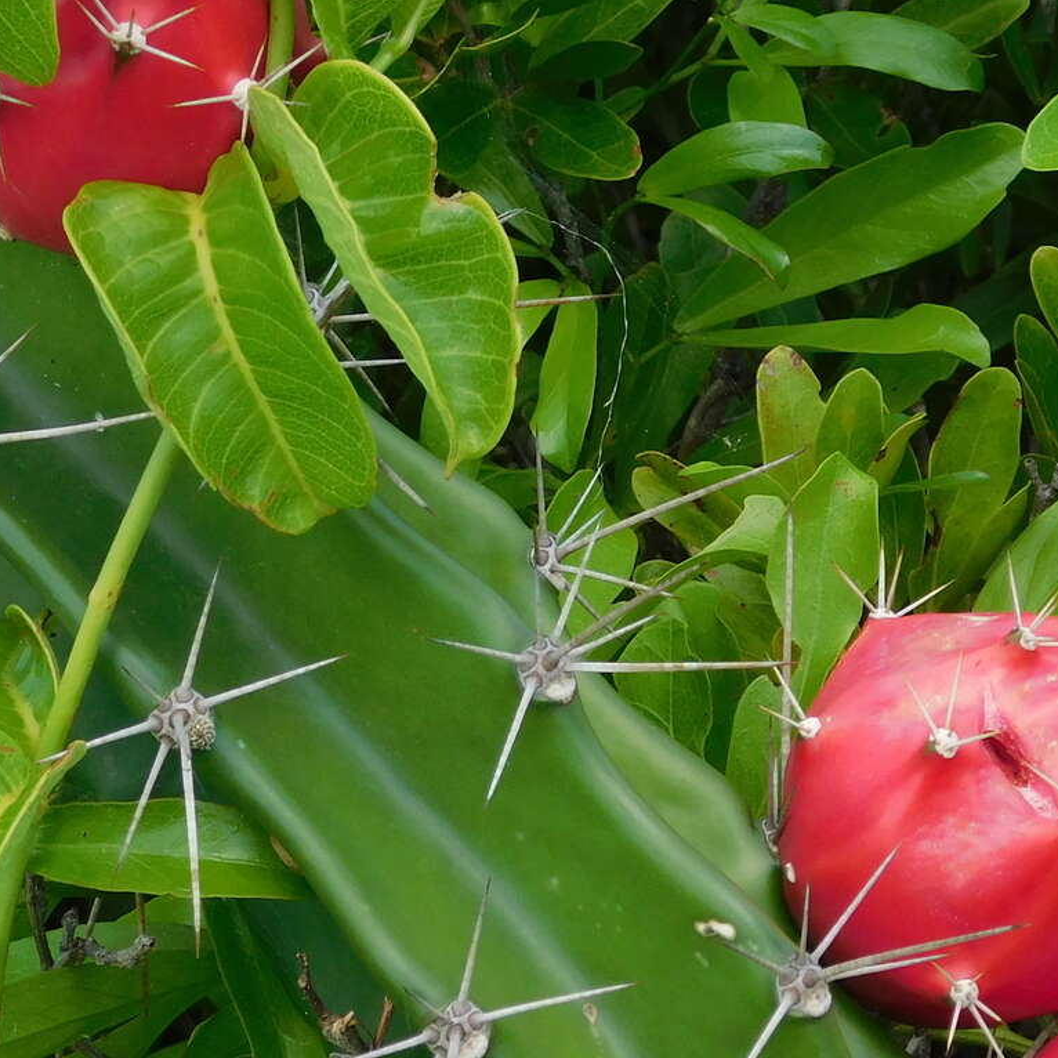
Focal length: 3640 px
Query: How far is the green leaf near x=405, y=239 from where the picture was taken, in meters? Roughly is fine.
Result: 0.36 meters
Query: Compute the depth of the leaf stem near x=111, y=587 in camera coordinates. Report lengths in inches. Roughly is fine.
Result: 15 inches
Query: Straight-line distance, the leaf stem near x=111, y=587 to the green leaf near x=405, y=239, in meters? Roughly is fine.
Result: 0.05 meters
